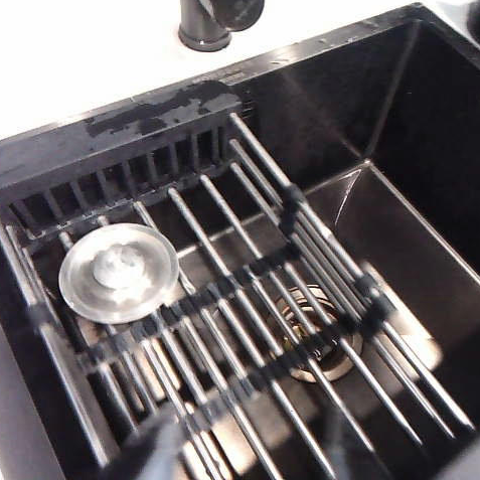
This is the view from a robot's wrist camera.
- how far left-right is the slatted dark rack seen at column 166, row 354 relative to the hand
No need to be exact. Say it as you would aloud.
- nine centimetres to the left
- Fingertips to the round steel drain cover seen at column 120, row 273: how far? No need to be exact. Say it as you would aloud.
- twenty-eight centimetres
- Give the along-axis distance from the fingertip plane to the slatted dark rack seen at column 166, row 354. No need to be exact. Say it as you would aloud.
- nineteen centimetres
